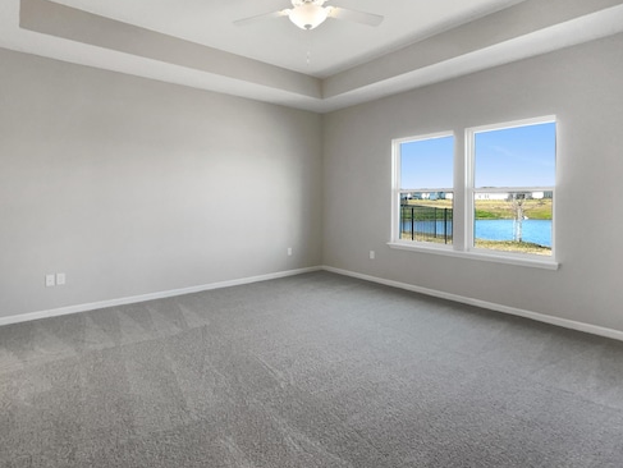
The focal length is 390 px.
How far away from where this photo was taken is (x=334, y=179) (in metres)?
6.31

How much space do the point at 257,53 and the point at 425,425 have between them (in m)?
4.12

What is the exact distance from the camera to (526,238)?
4.28 meters

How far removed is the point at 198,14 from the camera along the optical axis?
355cm

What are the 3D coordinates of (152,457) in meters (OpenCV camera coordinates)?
(-0.76, 1.07, 1.76)

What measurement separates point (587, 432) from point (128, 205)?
14.6ft

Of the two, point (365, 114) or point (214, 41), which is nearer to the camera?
point (214, 41)

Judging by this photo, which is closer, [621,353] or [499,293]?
[621,353]

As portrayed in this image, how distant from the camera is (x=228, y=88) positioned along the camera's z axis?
495cm

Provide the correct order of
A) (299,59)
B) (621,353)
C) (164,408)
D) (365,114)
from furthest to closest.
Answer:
(365,114) → (299,59) → (621,353) → (164,408)

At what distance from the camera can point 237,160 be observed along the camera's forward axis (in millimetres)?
5355

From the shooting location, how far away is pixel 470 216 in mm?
4701

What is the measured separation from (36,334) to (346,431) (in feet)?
9.74

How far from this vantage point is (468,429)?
2.11 m

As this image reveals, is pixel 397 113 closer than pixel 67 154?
No

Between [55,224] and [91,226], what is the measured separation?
34 centimetres

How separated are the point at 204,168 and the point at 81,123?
4.88 ft

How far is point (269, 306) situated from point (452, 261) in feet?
7.49

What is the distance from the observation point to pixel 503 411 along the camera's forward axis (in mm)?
2310

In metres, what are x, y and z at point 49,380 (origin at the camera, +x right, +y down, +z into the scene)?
(-1.79, 1.00, 2.47)

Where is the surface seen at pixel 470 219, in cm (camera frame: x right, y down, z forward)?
(186, -17, 470)

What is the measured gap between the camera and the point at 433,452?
1901mm

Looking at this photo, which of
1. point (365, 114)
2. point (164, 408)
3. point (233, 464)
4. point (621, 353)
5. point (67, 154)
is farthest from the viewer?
point (365, 114)
